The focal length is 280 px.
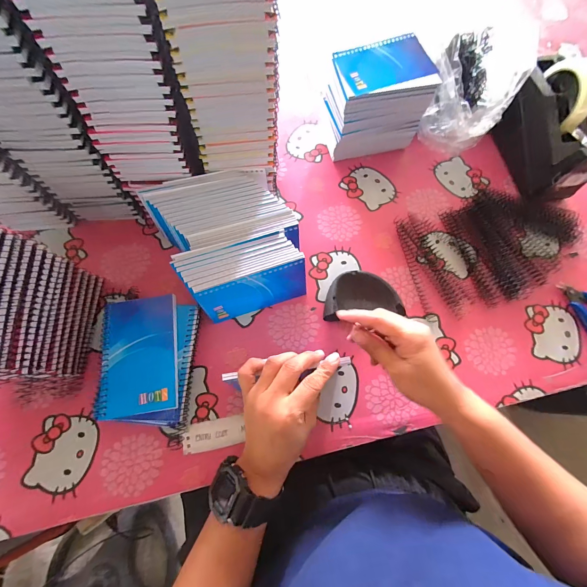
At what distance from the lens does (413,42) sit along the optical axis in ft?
1.305

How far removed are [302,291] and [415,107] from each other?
1.049 ft

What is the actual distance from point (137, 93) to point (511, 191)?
1.769 ft

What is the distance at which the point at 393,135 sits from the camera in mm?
448

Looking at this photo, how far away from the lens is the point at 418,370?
0.859 ft

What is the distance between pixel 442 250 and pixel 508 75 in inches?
11.57

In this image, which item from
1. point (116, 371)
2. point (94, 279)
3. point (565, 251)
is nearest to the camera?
point (116, 371)

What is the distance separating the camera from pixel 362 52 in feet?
1.282

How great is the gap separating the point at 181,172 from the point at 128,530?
1222 mm

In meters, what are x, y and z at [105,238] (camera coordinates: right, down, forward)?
(-0.276, -0.081, 0.412)

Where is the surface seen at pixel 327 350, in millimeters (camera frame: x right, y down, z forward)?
(45, 75, 372)

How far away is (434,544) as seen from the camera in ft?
0.706

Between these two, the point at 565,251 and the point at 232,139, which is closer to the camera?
the point at 232,139

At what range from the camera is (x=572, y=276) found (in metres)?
0.410

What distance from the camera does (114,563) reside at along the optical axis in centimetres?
92.8

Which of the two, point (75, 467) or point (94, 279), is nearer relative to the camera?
point (75, 467)

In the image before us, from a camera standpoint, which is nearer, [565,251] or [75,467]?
[75,467]

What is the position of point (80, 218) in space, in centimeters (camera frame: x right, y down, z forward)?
(-31.4, -11.1, 41.4)

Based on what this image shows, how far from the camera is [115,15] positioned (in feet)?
0.705

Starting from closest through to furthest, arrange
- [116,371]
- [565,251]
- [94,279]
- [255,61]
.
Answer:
[255,61]
[116,371]
[94,279]
[565,251]

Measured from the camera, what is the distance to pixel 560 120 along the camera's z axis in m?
0.406

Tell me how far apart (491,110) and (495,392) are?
1.335 ft

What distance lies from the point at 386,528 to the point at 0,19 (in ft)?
1.628
